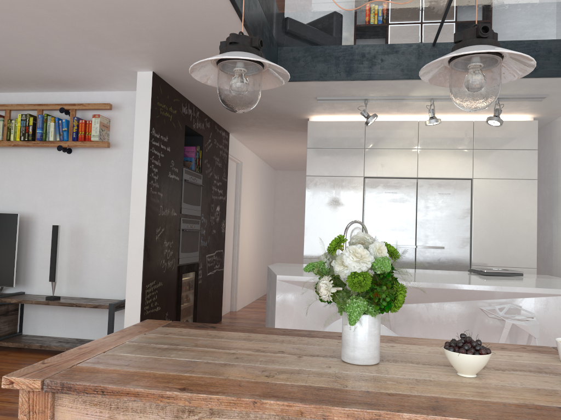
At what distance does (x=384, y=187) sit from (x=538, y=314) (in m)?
2.35

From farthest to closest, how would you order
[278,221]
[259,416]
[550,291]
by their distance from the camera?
[278,221], [550,291], [259,416]

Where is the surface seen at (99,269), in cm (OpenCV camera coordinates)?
(-174, 58, 468)

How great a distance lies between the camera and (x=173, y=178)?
15.2 feet

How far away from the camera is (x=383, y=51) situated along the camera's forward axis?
13.5ft

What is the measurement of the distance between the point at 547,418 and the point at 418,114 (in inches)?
173

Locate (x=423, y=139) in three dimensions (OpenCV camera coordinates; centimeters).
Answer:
(154, -75, 521)

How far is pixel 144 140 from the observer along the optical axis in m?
4.10

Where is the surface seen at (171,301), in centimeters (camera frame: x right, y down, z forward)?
(-104, 88, 467)

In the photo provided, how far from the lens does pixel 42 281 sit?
4767 mm

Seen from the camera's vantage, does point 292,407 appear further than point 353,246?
No

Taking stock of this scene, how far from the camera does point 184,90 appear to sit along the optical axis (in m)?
4.65

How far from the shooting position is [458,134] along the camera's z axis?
5154 mm

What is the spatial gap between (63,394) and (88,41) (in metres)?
2.89

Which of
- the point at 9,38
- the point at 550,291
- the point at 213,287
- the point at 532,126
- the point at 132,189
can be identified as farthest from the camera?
the point at 213,287

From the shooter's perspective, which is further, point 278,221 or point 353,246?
point 278,221

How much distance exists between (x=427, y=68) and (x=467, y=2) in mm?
2063

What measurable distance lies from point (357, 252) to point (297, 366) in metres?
0.42

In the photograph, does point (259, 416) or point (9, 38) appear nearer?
point (259, 416)

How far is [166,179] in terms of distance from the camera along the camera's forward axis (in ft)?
14.7

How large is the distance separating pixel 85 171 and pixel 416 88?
10.6ft

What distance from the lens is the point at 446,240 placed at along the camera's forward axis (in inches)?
202

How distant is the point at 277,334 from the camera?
6.78ft
